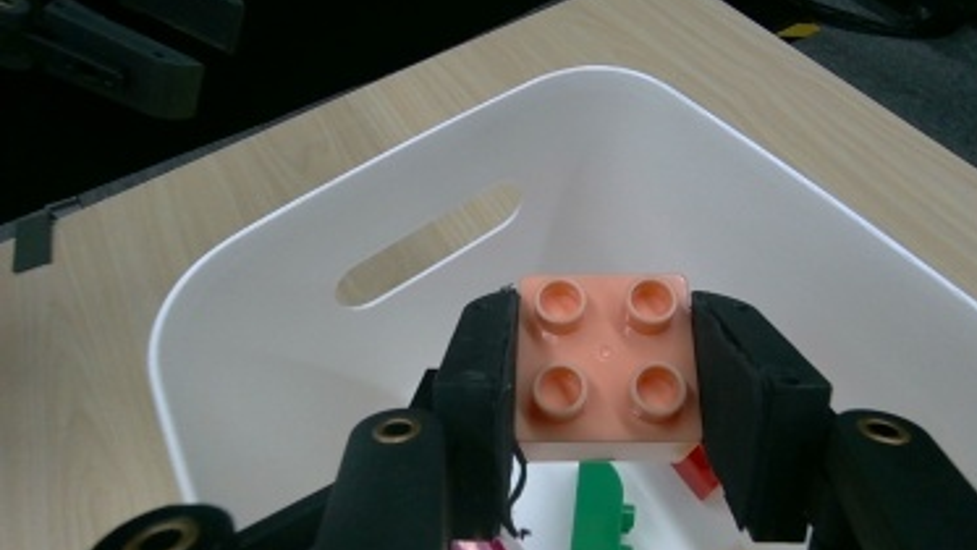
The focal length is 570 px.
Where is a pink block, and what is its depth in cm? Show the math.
Pixel: (603, 365)
Opposite edges: (608, 276), (608, 457)
Span in the image = 457 - 276 = 181 px
Real span ≈ 3.5 cm
Depth = focal length × real span / span in the image = 570 × 3.5 / 181 = 11.0 cm
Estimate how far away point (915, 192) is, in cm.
35.7
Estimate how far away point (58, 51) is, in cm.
17.2
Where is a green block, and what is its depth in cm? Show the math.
Pixel: (601, 519)
Opposite edges: (574, 517), (632, 520)
Span in the image = √((632 - 574)² + (520 - 517)²) = 58 px
Real span ≈ 2.5 cm
Depth = focal length × real span / span in the image = 570 × 2.5 / 58 = 24.6 cm
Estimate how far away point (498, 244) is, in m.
0.251
